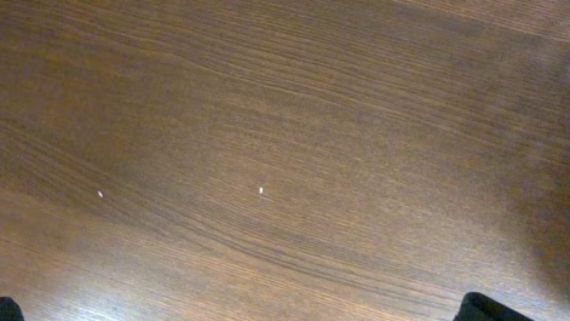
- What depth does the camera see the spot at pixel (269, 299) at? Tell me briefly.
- I'd say 377 mm.
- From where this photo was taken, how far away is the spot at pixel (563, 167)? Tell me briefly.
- 364 mm from the camera.
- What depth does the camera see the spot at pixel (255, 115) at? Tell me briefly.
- 380 mm from the camera.
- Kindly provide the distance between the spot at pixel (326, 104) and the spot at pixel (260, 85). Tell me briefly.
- My estimate is 65 mm.
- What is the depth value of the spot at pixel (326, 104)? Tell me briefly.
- The spot at pixel (326, 104) sits about 376 mm away.
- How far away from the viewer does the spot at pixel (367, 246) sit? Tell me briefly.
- Close to 373 mm.
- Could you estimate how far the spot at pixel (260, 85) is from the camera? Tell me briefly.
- That's 380 mm.
